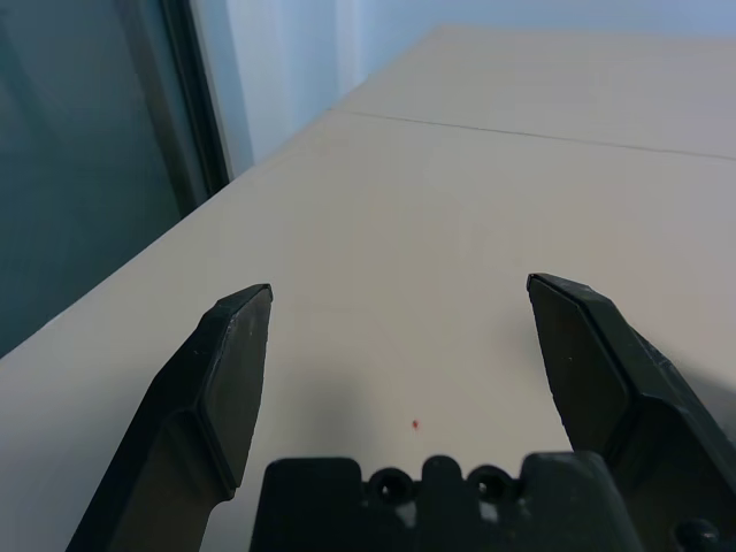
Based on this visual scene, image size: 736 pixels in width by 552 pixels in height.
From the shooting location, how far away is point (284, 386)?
0.229 metres

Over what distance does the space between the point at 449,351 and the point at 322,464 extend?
0.190 metres

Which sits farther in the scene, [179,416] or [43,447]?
[43,447]

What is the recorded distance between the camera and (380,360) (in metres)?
0.242

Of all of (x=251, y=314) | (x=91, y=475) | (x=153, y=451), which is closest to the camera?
(x=153, y=451)

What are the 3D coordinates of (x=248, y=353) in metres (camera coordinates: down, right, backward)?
(0.018, -0.029, -0.107)

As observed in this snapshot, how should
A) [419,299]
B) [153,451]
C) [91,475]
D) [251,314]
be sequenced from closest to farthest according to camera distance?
[153,451], [251,314], [91,475], [419,299]

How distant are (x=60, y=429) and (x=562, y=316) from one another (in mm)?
225

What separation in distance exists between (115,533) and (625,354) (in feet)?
0.286

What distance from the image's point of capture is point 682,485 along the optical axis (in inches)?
2.73

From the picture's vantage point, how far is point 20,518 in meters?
0.177

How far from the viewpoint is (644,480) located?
0.253ft

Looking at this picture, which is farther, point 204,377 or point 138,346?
point 138,346

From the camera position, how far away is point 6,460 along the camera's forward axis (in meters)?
0.198

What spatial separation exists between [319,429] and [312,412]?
0.010 metres

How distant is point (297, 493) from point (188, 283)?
266 millimetres

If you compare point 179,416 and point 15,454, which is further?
point 15,454

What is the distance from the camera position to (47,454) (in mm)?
199

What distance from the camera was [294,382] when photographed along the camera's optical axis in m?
0.232

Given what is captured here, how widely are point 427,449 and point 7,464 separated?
0.184 m

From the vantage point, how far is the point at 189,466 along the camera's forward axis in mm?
80

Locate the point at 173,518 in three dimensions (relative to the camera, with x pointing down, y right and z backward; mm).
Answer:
(40, -33, -74)

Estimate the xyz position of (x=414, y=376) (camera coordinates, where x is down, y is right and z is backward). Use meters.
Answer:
(0.051, 0.022, -0.233)
